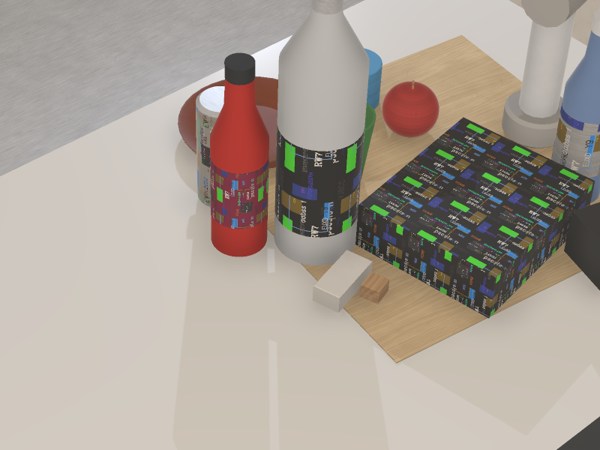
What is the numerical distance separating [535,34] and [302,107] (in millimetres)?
349

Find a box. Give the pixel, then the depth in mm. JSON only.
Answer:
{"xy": [472, 215], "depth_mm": 1518}

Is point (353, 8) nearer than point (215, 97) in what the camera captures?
No

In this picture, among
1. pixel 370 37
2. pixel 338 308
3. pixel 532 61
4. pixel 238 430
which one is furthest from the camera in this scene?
pixel 370 37

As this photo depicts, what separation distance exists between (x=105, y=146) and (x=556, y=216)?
0.519 m

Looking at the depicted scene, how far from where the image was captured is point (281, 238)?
1539 millimetres

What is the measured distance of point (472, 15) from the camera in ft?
6.230

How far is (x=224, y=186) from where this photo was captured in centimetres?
148.6

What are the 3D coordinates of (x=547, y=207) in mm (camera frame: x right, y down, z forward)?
(258, -18, 1531)

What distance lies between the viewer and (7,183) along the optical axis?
5.327 feet

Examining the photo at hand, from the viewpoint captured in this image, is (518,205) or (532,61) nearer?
(518,205)

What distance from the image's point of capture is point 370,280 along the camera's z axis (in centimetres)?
150.0

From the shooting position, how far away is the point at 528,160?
1588 mm

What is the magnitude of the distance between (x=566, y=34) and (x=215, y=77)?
0.432m

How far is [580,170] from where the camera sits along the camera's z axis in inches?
62.59

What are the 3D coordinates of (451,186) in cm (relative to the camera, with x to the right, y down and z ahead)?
(16.0, -4.1, 155.1)

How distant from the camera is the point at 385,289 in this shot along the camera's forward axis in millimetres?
1503

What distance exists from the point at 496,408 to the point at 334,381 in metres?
0.158
